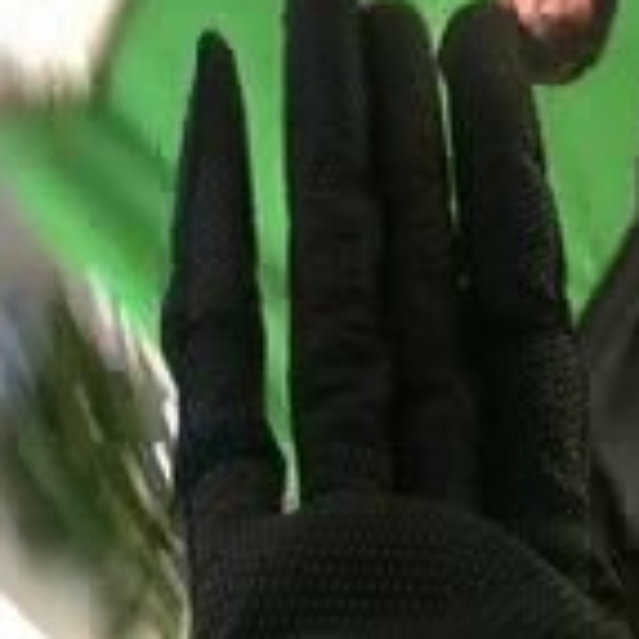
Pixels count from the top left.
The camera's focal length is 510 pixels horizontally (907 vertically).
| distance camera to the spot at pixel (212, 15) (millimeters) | 1124 |
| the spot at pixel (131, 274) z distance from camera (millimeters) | 1324 |
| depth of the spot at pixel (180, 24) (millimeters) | 1132 |
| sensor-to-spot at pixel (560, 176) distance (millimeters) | 1394 |
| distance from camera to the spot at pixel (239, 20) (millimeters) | 1127 |
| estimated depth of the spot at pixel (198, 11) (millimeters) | 1122 |
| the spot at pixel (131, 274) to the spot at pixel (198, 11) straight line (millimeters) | 425 |
